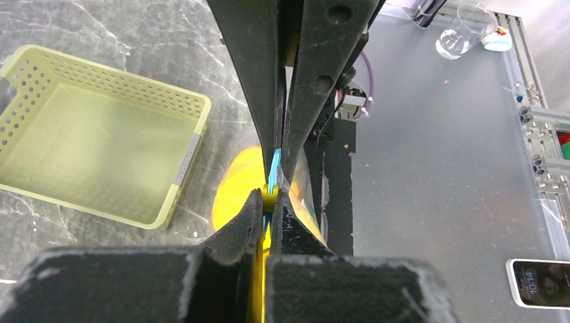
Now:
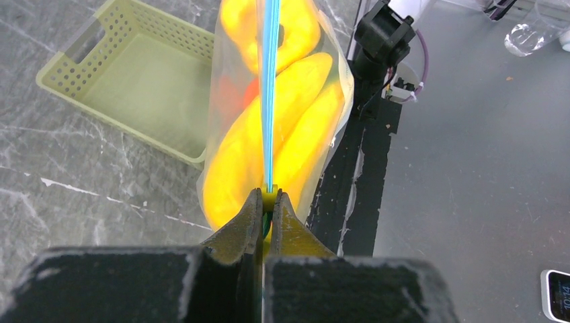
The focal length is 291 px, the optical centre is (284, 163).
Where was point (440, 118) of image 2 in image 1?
[393, 130]
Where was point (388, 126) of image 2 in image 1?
[346, 146]
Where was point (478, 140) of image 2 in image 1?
[431, 145]
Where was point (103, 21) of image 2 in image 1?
[12, 78]
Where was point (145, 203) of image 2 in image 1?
hidden
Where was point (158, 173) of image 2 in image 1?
[110, 241]
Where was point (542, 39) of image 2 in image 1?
[467, 43]
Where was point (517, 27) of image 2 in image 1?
[445, 33]
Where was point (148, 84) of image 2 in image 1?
[82, 140]
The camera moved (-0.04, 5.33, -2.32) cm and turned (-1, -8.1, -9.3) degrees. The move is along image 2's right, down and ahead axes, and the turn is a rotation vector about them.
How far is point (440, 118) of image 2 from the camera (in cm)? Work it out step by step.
Same point in image 1: (393, 130)
Lens distortion: small
Corrected for the turn = (393, 130) rotated by (1, 8.1, 9.3) degrees = (448, 145)
Disparity in y = 145 - 118 = 27 px
Pixels from centre = 145 - 163 = -18 px
Depth = (focal length * move down - pixels from centre * move ahead) / disparity = (291 * 5.33 - (-18) * (-2.32)) / 27 = (1551.03 - 41.76) / 27 = 1509.27 / 27 = 55.9 cm
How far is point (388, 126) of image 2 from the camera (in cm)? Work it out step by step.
Same point in image 1: (346, 146)
Lens distortion: small
Corrected for the turn = (346, 146) rotated by (1, 8.1, 9.3) degrees = (393, 154)
Disparity in y = 154 - 126 = 28 px
Pixels from centre = 154 - 163 = -9 px
Depth = (focal length * move down - pixels from centre * move ahead) / disparity = (291 * 5.33 - (-9) * (-2.32)) / 28 = (1551.03 - 20.88) / 28 = 1530.15 / 28 = 54.6 cm
